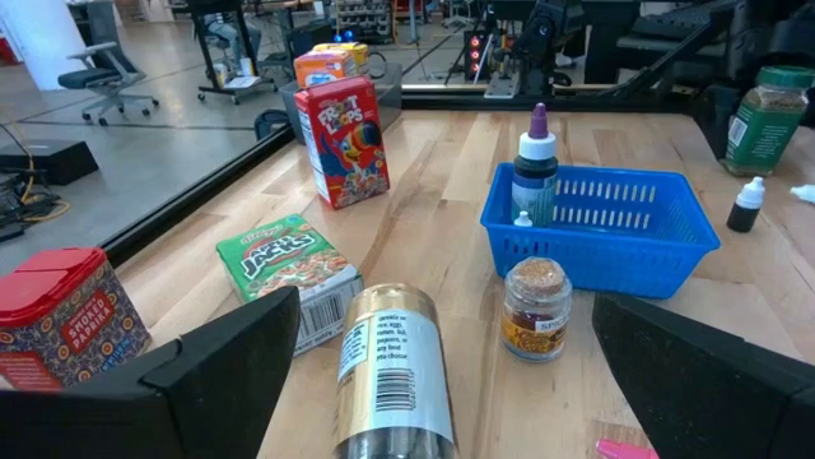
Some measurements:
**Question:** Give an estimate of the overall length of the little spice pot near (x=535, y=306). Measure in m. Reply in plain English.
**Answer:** The overall length of the little spice pot near (x=535, y=306) works out to 0.074 metres.

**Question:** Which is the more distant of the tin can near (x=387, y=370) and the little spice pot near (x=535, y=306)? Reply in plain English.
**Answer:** Comparing the little spice pot near (x=535, y=306) and the tin can near (x=387, y=370), the more distant object is the little spice pot.

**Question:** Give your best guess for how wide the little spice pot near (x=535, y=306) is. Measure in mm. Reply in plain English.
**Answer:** A gripper closing on the little spice pot near (x=535, y=306) needs an opening of about 44 millimetres.

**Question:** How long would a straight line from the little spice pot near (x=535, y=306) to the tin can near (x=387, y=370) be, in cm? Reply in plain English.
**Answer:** distance from the little spice pot near (x=535, y=306) to the tin can near (x=387, y=370) is roughly 11.4 centimetres

